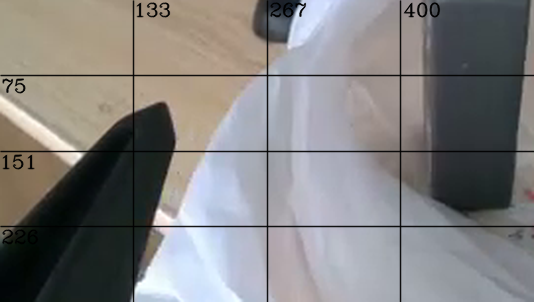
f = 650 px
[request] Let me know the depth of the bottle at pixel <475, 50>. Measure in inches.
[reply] 8.7 inches
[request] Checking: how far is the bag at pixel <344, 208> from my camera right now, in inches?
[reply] 8.8 inches
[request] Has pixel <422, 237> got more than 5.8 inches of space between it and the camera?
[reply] Yes
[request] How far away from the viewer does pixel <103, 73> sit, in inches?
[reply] 16.4 inches
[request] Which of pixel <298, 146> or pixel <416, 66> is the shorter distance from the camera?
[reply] Pixel <298, 146>
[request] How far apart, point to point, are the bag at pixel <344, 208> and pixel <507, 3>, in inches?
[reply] 3.5 inches
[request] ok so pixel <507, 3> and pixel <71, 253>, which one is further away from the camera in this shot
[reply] Pixel <507, 3>
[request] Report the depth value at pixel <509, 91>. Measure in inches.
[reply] 9.0 inches
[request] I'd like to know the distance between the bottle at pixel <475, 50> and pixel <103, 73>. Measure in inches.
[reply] 10.3 inches
